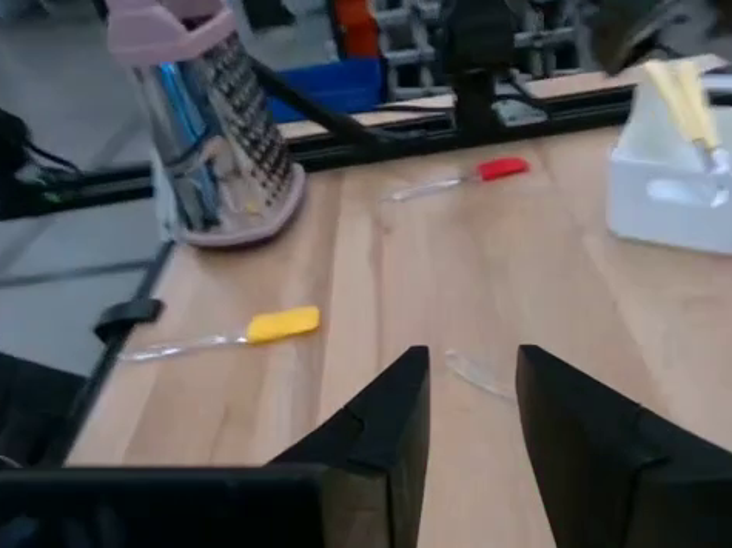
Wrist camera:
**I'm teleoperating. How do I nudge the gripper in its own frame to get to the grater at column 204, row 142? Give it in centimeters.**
left by 21.4 cm, up by 1.3 cm and forward by 37.9 cm

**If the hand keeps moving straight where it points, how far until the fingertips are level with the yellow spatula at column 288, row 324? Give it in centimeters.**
28.8 cm

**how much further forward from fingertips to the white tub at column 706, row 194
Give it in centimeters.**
29.3 cm

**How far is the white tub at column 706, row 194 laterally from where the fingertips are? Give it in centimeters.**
right by 21.2 cm

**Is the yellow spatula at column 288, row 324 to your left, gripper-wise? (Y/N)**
Y

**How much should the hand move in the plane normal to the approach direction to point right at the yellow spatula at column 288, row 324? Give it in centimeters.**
left by 12.5 cm and down by 12.9 cm

